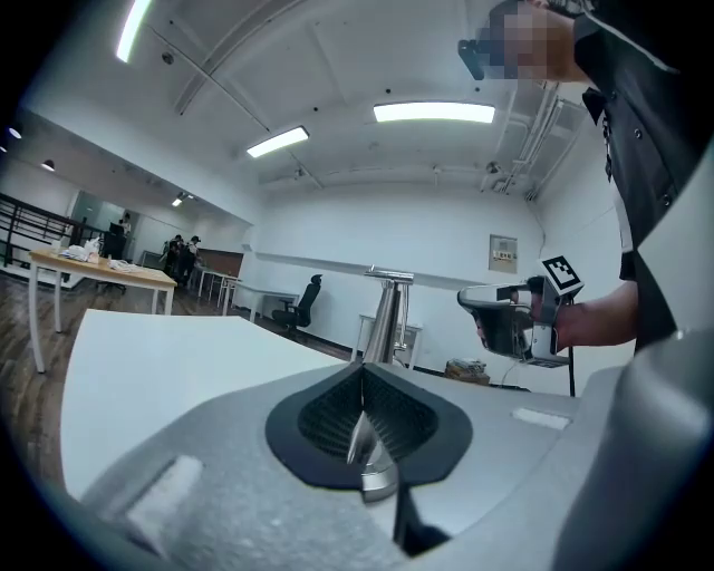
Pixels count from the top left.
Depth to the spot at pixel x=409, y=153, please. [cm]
224 cm

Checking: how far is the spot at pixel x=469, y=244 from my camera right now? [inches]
87 in

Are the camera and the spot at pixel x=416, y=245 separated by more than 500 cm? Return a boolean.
false

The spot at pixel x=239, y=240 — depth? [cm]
387 cm

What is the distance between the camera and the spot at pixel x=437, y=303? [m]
2.33 m

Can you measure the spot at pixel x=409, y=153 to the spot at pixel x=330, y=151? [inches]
54 in

